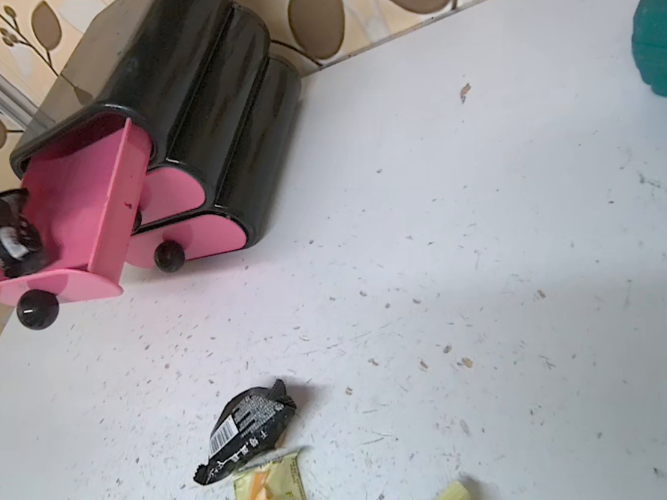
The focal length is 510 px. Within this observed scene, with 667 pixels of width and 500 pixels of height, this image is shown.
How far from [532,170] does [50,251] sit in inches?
14.18

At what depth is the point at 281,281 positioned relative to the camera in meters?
0.429

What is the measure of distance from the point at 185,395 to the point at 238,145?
8.57 inches

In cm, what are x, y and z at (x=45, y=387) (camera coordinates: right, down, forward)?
(-33.6, 14.9, 53.5)

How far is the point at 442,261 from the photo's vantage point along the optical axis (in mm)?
360

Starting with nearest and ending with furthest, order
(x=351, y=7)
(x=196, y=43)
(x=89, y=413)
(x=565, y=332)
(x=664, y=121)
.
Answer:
(x=565, y=332)
(x=664, y=121)
(x=196, y=43)
(x=89, y=413)
(x=351, y=7)

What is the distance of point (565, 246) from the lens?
0.322m

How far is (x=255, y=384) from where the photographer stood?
0.383m

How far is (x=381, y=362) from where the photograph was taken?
34.0 cm

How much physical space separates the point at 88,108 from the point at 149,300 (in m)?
0.216

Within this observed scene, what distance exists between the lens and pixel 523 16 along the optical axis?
45.3 cm

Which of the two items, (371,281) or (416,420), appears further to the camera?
(371,281)

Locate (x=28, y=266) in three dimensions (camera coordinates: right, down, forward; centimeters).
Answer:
(-25.1, 1.3, 37.9)

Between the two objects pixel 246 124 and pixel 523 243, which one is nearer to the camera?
pixel 523 243

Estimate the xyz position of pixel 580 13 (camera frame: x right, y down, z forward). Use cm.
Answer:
(17.7, -16.2, 41.9)

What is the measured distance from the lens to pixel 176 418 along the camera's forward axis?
1.332 ft

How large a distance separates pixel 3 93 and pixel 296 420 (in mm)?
741

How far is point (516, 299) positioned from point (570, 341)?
3.7 cm

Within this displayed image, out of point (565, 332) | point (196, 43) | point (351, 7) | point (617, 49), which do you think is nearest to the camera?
point (565, 332)

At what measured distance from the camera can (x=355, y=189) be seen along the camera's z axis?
44.4 cm

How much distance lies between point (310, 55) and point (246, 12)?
130mm

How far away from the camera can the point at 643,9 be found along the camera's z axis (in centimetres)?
31.3
